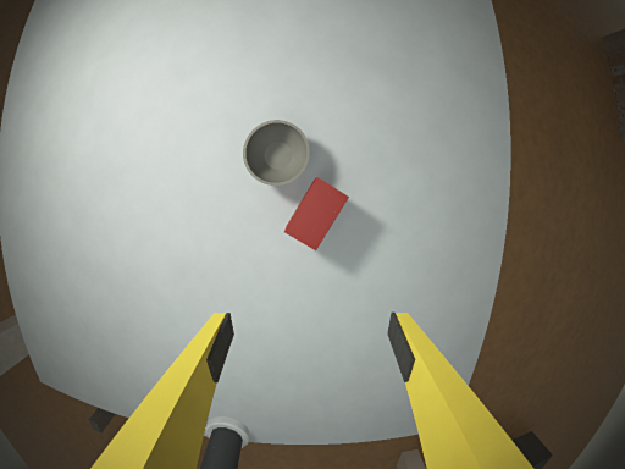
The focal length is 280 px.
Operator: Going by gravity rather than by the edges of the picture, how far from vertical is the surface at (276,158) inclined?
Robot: 90°
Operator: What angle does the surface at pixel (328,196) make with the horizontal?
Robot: 0°
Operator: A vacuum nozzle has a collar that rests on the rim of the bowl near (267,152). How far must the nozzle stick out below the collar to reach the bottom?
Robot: 3.4 cm
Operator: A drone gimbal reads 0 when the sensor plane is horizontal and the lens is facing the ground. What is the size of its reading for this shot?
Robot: 10°
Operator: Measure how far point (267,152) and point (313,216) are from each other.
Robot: 11.6 cm
